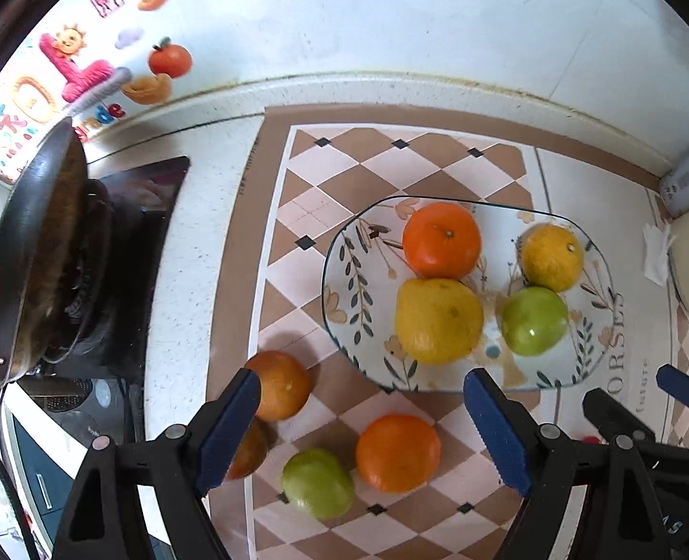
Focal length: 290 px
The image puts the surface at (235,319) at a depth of ten inches.
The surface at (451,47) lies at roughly eight inches from the camera.
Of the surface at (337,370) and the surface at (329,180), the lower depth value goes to the surface at (337,370).
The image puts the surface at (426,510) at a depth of eight inches.
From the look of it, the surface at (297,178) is eleven inches from the camera.
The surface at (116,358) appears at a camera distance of ten inches.
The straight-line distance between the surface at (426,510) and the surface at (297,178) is fourteen inches.
